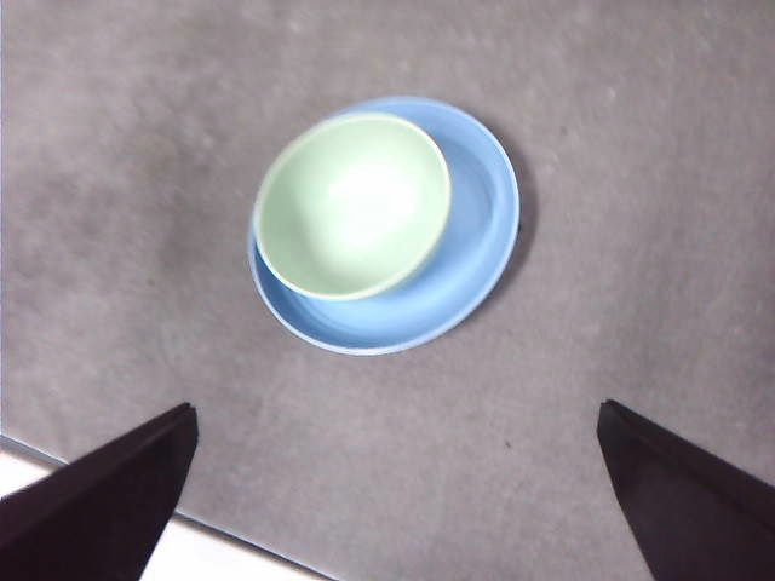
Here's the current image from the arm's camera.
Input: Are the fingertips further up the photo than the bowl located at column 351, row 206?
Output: No.
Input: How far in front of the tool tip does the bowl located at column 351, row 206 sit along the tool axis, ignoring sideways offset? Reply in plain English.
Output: The approach depth from the fingertips to the bowl located at column 351, row 206 is about 12.1 inches.
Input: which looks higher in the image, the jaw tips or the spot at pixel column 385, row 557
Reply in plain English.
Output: In the image, the jaw tips appear higher than the spot at pixel column 385, row 557.
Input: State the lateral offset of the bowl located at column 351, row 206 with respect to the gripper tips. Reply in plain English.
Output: The lateral offset of the bowl located at column 351, row 206 from the gripper fingertips is 1.4 inches to the left.
